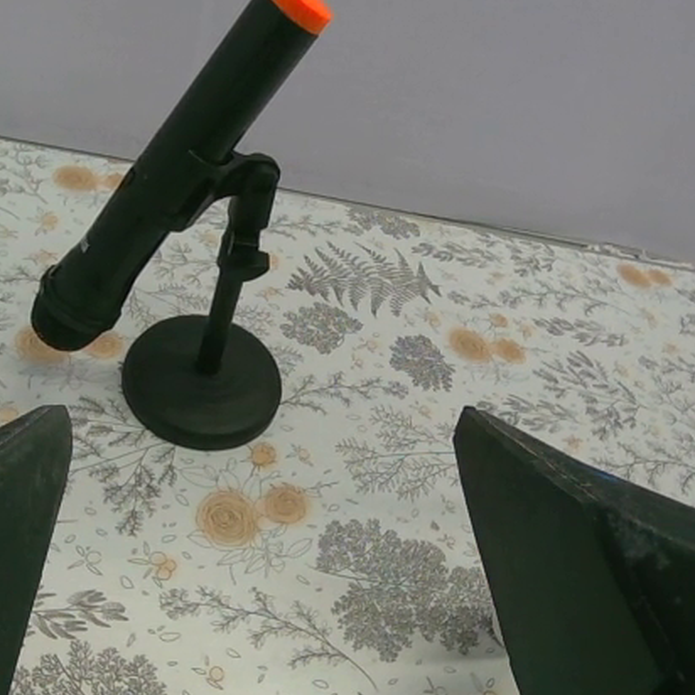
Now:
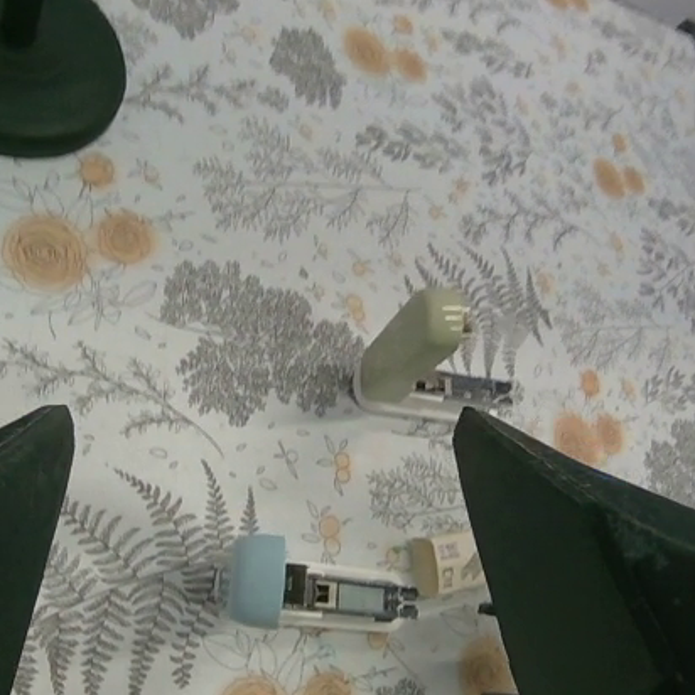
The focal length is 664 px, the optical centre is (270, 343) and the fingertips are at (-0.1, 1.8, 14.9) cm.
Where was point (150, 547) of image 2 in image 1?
out of view
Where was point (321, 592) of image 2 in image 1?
out of view
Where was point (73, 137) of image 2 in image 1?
[245, 432]
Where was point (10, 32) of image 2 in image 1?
[203, 367]
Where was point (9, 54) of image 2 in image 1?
[201, 381]
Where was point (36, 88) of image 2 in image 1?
[220, 401]
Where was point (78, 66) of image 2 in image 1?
[248, 383]
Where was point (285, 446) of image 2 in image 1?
[434, 682]
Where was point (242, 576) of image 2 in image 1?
out of view
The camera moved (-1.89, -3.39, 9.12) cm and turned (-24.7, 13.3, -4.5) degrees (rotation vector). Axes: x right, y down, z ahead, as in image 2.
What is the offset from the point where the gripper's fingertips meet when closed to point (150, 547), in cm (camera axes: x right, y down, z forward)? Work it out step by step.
Match in image 1: out of view, so can't triangulate
Estimated depth ≈ 29.8 cm
Right of the camera = (x - centre x) × depth / focal length = (150 - 270) × 29.8 / 664 = -5.4 cm
Down from the camera = (y - centre y) × depth / focal length = (547 - 343) × 29.8 / 664 = 9.2 cm
From the fingertips = (right, down, depth) - fingertips = (-5.4, 9.2, 29.8) - (-0.1, 1.8, 14.9) = (-5.3, 7.4, 14.9) cm
Between the fingers? no
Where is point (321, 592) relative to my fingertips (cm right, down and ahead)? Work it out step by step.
Match in image 1: out of view, so can't triangulate
Estimated depth ≈ 30.6 cm
Right of the camera = (x - centre x) × depth / focal length = (321 - 270) × 30.6 / 664 = 2.4 cm
Down from the camera = (y - centre y) × depth / focal length = (592 - 343) × 30.6 / 664 = 11.5 cm
From the fingertips = (right, down, depth) - fingertips = (2.4, 11.5, 30.6) - (-0.1, 1.8, 14.9) = (2.5, 9.7, 15.7) cm
Between the fingers? no
